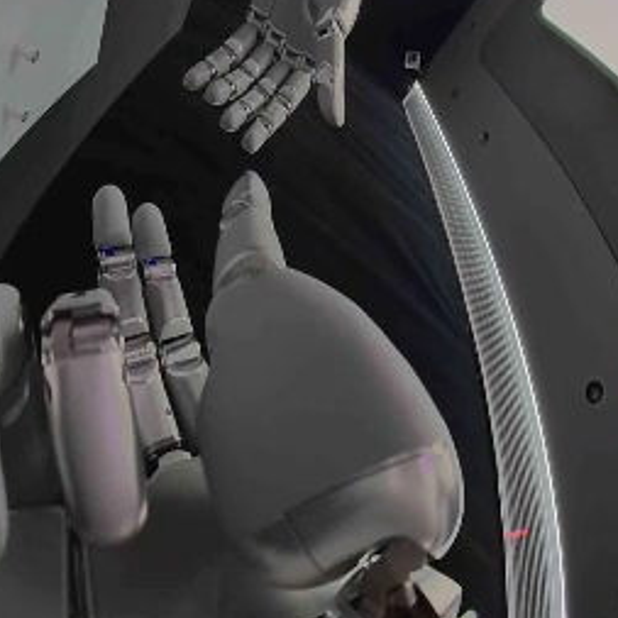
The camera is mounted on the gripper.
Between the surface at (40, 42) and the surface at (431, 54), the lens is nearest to the surface at (40, 42).
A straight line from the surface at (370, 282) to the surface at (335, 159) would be 52.6 cm long.
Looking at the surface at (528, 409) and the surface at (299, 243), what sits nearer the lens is the surface at (299, 243).
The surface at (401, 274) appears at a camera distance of 131.1 cm.
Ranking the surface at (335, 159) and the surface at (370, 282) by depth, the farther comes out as the surface at (335, 159).
